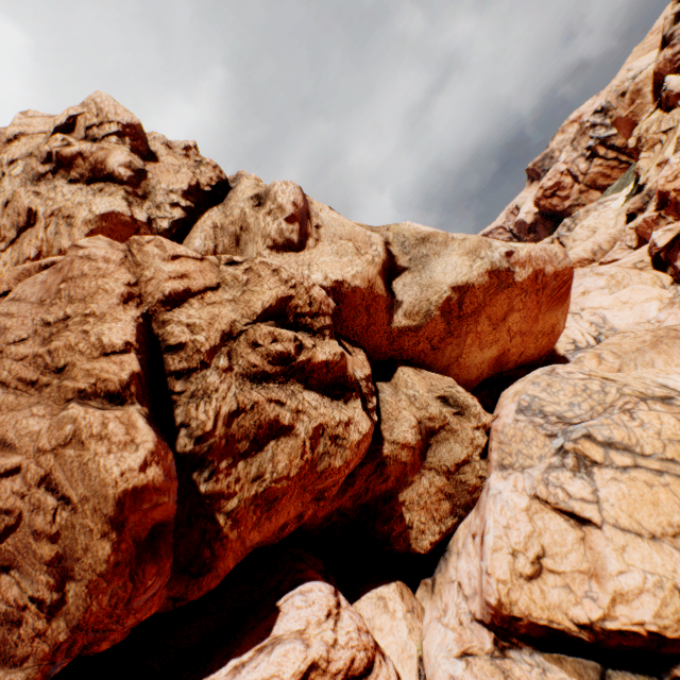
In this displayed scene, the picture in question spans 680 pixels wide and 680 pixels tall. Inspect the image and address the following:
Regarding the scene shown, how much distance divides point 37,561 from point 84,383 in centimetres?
307

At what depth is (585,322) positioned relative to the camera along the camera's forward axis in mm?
15344

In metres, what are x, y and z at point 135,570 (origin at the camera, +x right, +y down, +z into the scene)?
(-3.57, 4.01, 5.93)

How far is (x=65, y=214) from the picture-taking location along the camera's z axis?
11945 millimetres

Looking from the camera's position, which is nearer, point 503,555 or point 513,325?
point 503,555

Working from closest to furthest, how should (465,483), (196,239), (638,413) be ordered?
(638,413)
(465,483)
(196,239)

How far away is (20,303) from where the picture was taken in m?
7.61

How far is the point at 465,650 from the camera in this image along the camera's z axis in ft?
25.2

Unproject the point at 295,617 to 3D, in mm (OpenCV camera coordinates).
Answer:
(-1028, 6477, 7926)

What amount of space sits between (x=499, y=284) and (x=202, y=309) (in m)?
8.71

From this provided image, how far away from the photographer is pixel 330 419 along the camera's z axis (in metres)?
8.39

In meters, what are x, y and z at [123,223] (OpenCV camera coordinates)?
(-7.61, -4.09, 11.96)

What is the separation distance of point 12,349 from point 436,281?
10791 mm

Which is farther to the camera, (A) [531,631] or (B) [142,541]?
(A) [531,631]

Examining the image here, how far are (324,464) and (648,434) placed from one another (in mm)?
7617

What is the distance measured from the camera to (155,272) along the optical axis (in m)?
7.81

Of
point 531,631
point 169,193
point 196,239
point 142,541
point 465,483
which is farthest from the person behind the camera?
point 169,193

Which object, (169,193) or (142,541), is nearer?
(142,541)

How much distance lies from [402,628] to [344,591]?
203 centimetres

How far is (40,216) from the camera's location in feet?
40.2

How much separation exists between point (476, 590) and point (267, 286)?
9.58m

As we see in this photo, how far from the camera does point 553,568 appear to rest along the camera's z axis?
23.1ft

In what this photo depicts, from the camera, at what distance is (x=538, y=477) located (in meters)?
8.12
